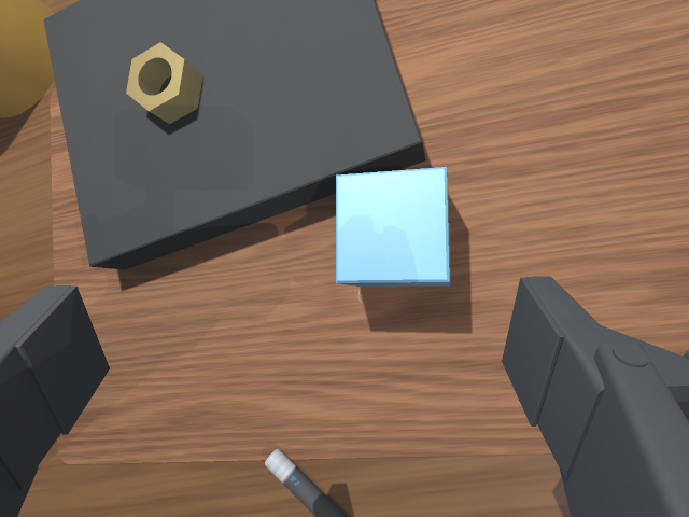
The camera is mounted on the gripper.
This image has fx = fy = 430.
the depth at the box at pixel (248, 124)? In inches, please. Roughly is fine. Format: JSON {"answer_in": 9}
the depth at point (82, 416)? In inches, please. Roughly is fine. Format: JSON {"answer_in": 11}
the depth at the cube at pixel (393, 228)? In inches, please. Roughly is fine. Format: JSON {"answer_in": 7}
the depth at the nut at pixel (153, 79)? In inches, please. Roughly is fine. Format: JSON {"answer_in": 9}
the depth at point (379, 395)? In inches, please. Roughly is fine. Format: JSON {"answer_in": 9}
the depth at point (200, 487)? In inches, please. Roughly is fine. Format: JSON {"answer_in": 10}
